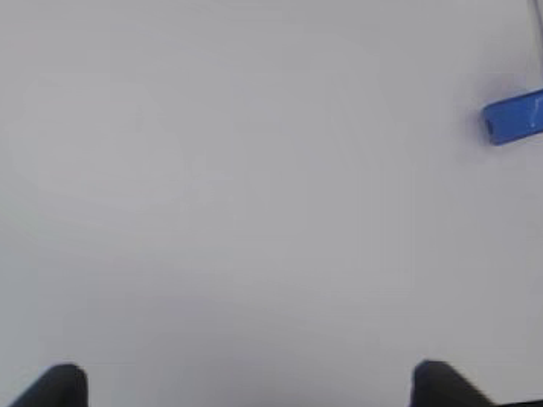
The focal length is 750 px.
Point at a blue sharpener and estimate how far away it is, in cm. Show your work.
Pixel: (516, 118)
Opposite edges: (527, 94), (538, 132)
Span in the image = √((538 − 527)² + (132 − 94)²) = 40 px
Actual span ≈ 1.8 cm
Distance from the camera = focal length × actual span ÷ span in the image = 750 × 1.8 ÷ 40 = 33.8 cm
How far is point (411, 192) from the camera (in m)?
0.371
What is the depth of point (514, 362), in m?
0.374
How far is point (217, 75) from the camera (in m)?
0.364
